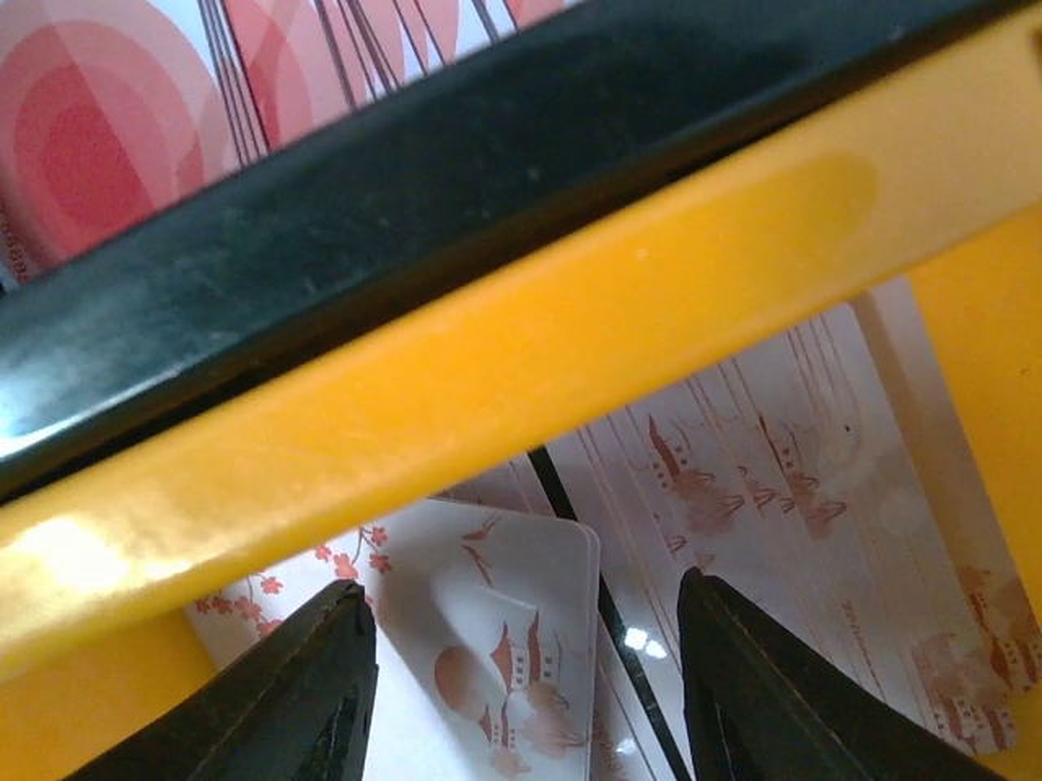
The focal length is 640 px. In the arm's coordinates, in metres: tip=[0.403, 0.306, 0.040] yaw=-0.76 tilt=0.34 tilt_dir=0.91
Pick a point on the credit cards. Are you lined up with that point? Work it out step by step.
Credit cards: at (749, 472)
Going straight down, the gripper lands at: (527, 605)
Gap right in the picture ≈ 0.034 m
Gap up in the picture ≈ 0.019 m
Picture right, in the arm's axes = (cos(yaw), sin(yaw)) = (cos(-0.76), sin(-0.76)) = (0.725, -0.689)
Picture up, in the arm's axes = (-sin(yaw), cos(yaw)) = (0.689, 0.725)
Move = gap right · picture right + gap up · picture up = 0.034 · (0.725, -0.689) + 0.019 · (0.689, 0.725) = (0.038, -0.010) m
New position = tip + move = (0.403, 0.306) + (0.038, -0.010) = (0.441, 0.296) m
Length of the move = √(0.038² + (-0.010)²) = 0.039 m
Lined up (within 0.02 m)? 0.039 ≥ 0.02, so no
